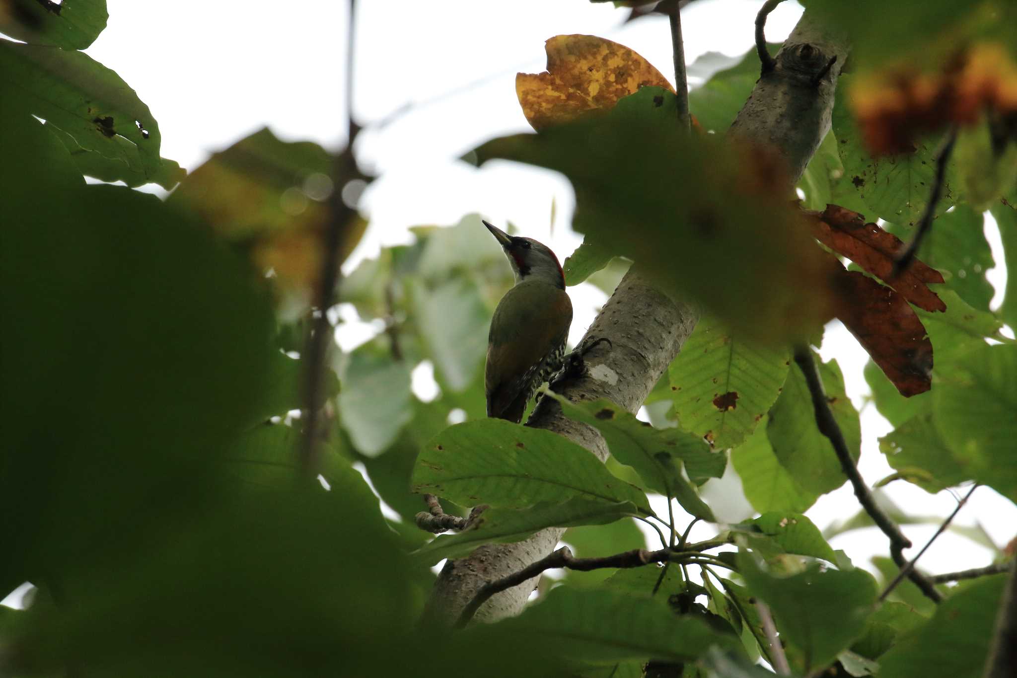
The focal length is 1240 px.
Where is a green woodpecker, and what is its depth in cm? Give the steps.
Pixel: (525, 327)
Opposite edges: (513, 421), (537, 242)
Size in the image = sqrt((537 - 513)^2 + (421 - 242)^2) = 181 px
Actual size ≈ 21.3 cm
Depth = focal length * actual size / size in the image = 1240 * 21.3 / 181 = 145.9 cm
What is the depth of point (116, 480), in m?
0.420
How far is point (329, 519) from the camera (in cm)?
42.0
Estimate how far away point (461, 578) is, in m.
0.763
